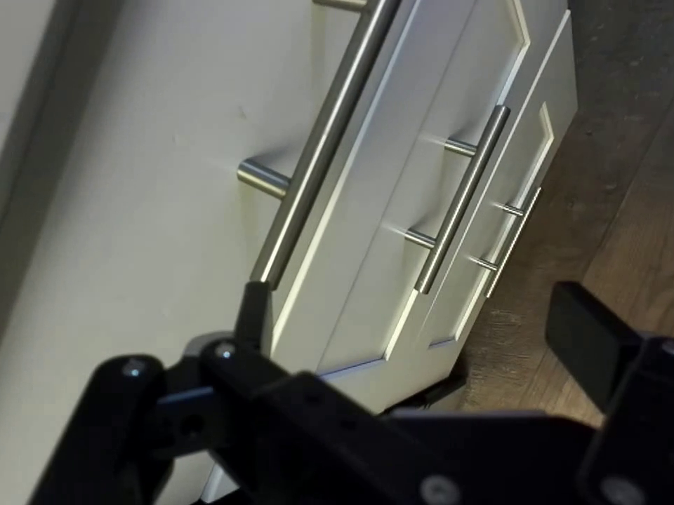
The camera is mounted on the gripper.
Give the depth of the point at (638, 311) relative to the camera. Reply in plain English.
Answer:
It's about 812 mm away.
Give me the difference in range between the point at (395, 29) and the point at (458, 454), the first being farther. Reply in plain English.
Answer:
Around 182 mm deeper.
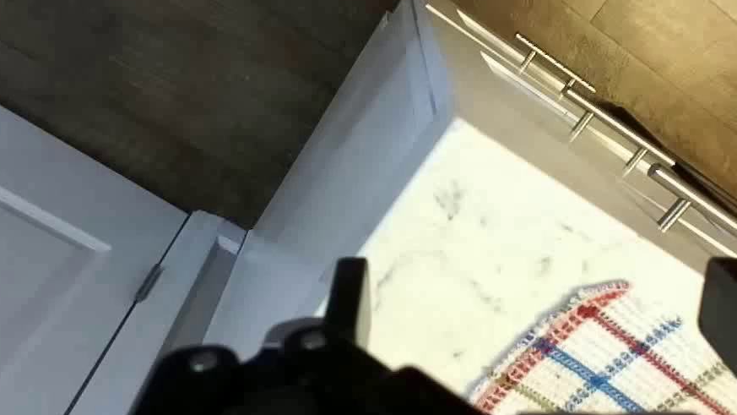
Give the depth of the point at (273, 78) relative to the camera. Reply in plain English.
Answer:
It's about 1182 mm away.
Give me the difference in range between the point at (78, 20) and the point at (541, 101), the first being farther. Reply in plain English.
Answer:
Around 467 mm deeper.
